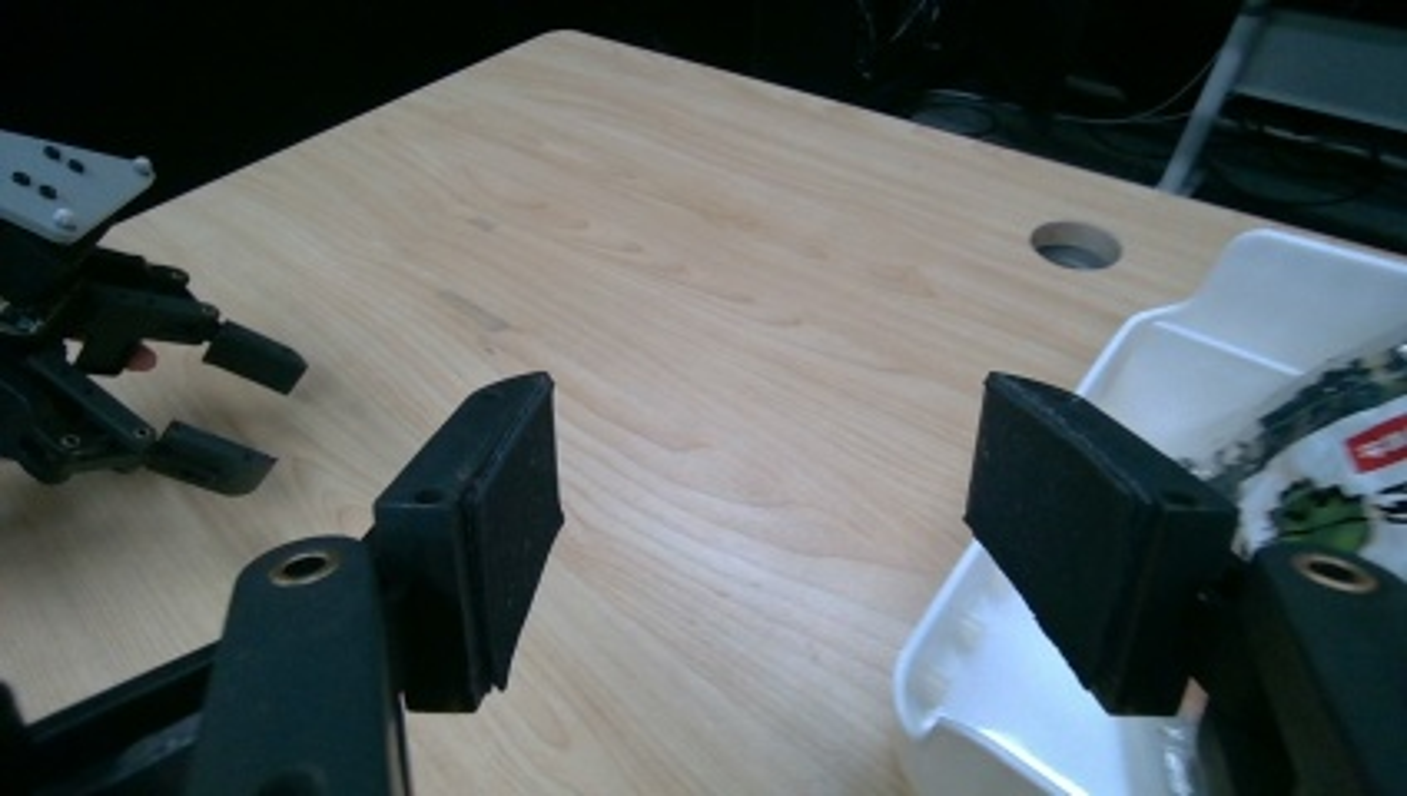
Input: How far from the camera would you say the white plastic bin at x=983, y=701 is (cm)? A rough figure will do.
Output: 24cm.
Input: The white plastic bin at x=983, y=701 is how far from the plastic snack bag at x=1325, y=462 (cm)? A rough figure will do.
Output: 13cm.
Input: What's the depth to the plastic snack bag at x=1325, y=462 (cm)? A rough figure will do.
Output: 22cm.
